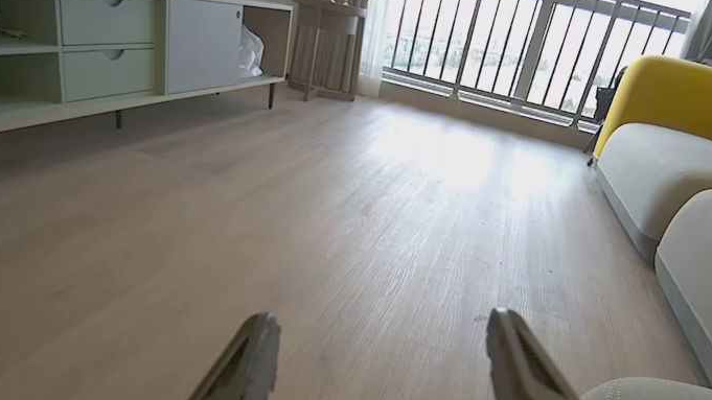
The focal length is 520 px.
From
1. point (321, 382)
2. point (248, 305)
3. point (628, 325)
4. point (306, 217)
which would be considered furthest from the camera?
point (306, 217)

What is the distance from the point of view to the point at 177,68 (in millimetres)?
1852

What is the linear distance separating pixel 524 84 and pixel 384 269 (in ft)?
8.557

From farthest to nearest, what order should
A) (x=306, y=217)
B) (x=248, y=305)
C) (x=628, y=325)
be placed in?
(x=306, y=217)
(x=628, y=325)
(x=248, y=305)

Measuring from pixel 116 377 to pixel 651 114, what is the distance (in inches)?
97.69

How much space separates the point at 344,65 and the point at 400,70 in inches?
21.79

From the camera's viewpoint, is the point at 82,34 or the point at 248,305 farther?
the point at 82,34

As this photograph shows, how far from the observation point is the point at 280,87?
129.46 inches

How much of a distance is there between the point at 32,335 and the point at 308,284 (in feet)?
1.722

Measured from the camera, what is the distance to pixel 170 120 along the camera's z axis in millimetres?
2173

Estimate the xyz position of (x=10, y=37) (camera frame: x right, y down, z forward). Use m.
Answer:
(-0.867, -0.408, 1.356)

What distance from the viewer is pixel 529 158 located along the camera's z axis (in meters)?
2.746

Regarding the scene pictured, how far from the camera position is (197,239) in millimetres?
1266

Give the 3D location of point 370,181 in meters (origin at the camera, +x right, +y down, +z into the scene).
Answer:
(0.055, -0.063, 1.910)

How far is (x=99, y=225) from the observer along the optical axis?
1.255 meters

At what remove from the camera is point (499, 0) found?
11.113 feet

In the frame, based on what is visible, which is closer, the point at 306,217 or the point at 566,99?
the point at 306,217

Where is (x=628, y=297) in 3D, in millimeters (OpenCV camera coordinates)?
(763, 274, 1394)

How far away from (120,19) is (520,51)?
2602mm

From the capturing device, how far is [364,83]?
3.563m

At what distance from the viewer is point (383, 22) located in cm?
349.7

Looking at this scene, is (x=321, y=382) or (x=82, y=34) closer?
(x=321, y=382)

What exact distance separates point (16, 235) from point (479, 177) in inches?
66.29
